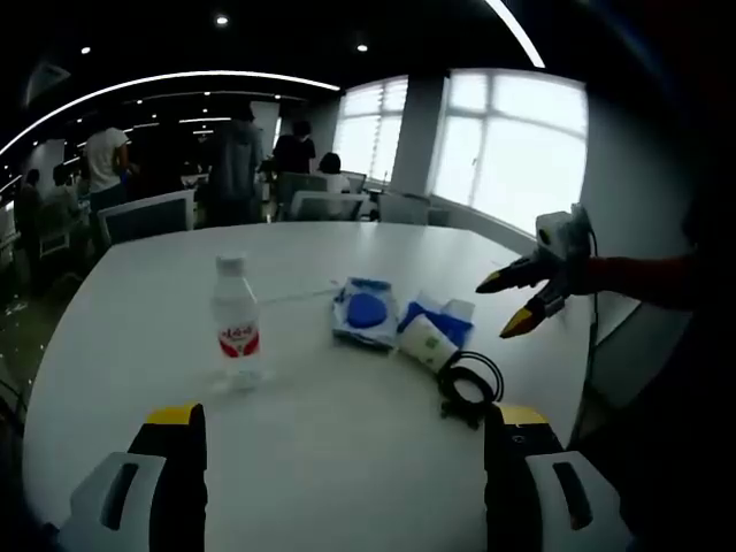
**Question:** From this vantage point, how far off is pixel <443, 192>? Reply in plain English.
**Answer:** About 2856 mm.

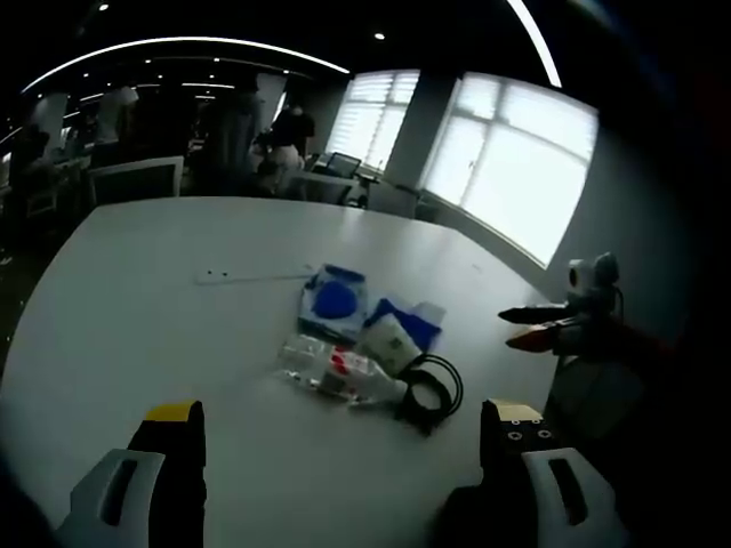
**Question:** From this vantage point, how far off is pixel <390, 486>? Reply in plain English.
**Answer:** About 216 mm.

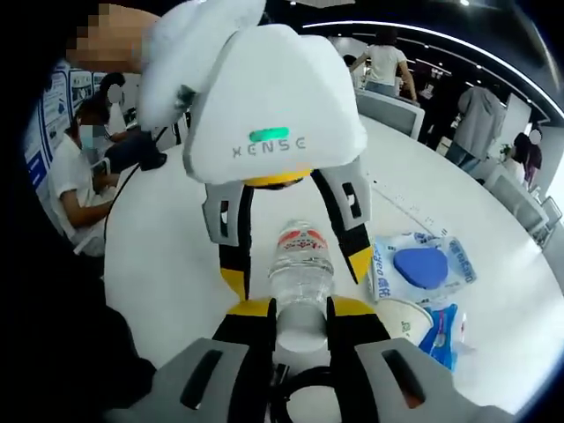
**Question:** From this vantage point, how far off is pixel <388, 154>? Reply in plain English.
**Answer:** About 546 mm.

